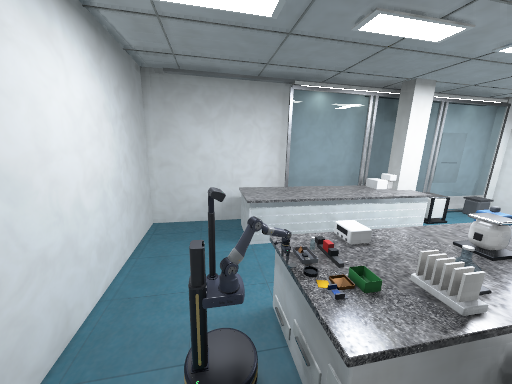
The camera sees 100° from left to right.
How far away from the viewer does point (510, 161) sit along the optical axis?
6517 mm

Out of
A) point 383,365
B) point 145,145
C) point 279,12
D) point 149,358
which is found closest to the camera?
point 383,365

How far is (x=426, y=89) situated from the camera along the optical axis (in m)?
4.868

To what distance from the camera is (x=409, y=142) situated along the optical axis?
508.5 cm

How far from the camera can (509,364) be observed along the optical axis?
1.447 meters

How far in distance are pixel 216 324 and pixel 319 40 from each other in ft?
13.164

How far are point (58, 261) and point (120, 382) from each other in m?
1.187

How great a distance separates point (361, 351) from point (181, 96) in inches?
203.06

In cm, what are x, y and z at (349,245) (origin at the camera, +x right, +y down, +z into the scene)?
(98.9, 56.6, 227.3)

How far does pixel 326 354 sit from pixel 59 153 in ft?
9.134

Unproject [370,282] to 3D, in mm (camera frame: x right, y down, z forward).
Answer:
(811, 641, 1523)

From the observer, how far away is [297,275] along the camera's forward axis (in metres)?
1.730

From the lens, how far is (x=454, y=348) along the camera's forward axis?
4.208 ft

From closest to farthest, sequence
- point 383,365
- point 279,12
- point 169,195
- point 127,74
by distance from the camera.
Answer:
point 383,365 < point 279,12 < point 127,74 < point 169,195

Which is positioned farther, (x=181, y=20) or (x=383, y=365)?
(x=181, y=20)

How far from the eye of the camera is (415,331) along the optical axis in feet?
4.039

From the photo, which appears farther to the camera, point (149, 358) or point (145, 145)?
point (145, 145)

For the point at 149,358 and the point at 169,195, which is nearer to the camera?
the point at 149,358

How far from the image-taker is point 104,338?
7.083ft

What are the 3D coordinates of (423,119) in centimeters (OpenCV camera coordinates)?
(391.6, -169.5, 502.4)

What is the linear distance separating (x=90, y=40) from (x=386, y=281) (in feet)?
13.326

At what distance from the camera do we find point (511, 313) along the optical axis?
138.5 centimetres

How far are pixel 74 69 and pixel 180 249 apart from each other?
2.959 meters
